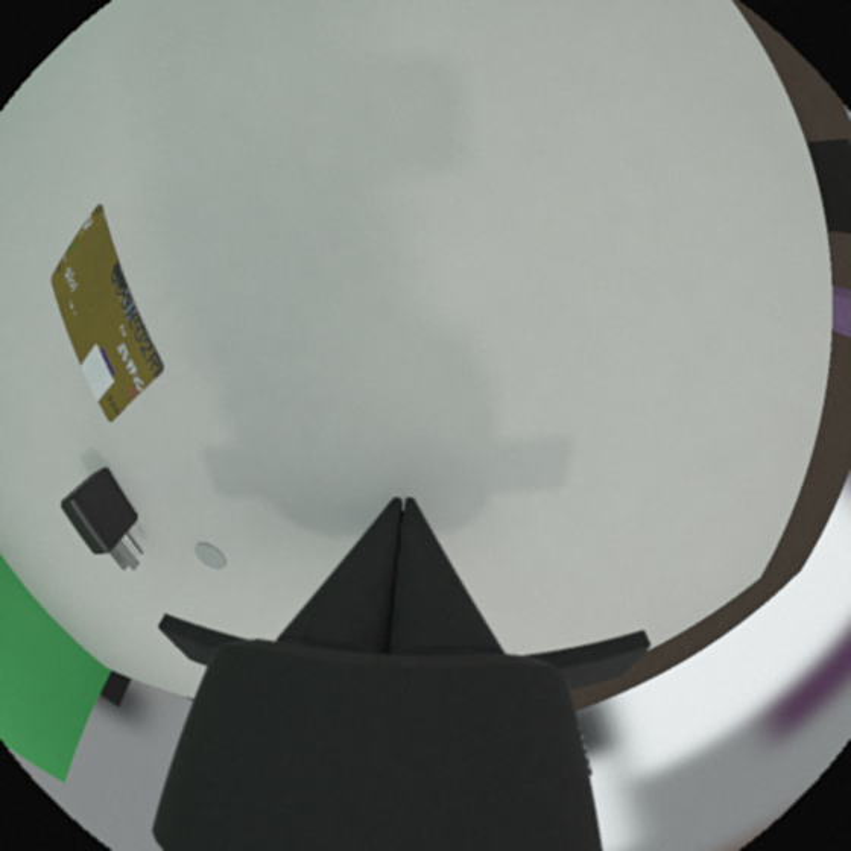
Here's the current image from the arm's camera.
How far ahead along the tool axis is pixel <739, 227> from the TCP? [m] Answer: In the gripper's forward direction, the gap from the tips to pixel <739, 227> measures 0.009 m.
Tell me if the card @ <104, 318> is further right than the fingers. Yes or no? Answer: No.
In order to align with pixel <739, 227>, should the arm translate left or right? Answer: Relative to the gripper, pixel <739, 227> is on the right.
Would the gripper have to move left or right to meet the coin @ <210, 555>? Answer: Compared with the jaws, the coin @ <210, 555> is off to the left.
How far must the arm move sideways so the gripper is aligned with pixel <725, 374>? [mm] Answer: The arm's lateral step to align the jaws with pixel <725, 374> is 145 mm to the right.
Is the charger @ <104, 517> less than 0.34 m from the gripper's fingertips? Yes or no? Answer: Yes.
